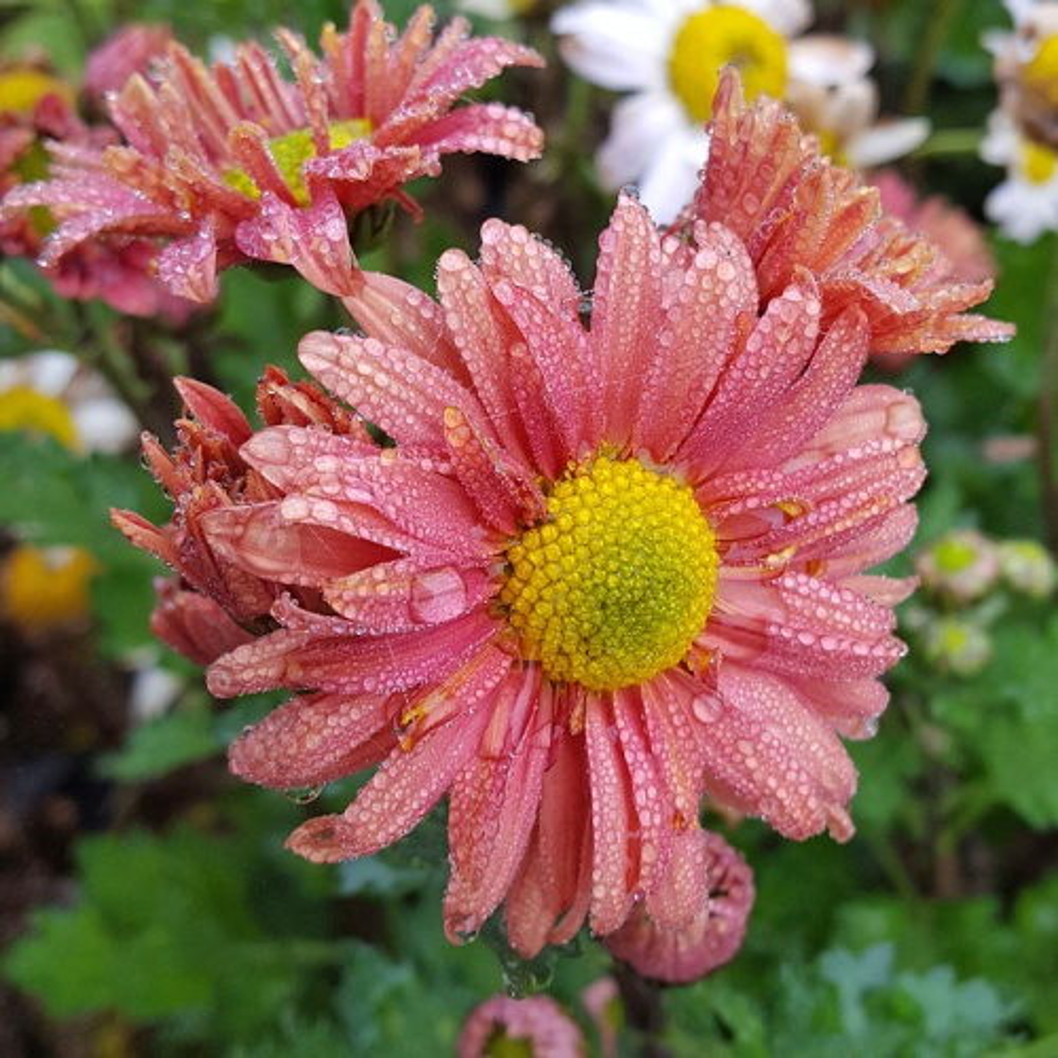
- breadth of the flower disc florets at (612, 576): 1.8 centimeters
- the pink petal at (350, 659) length estimate: 2.2 centimeters
- closest between the white petal at (637, 136) and the pink petal at (350, 659): the pink petal
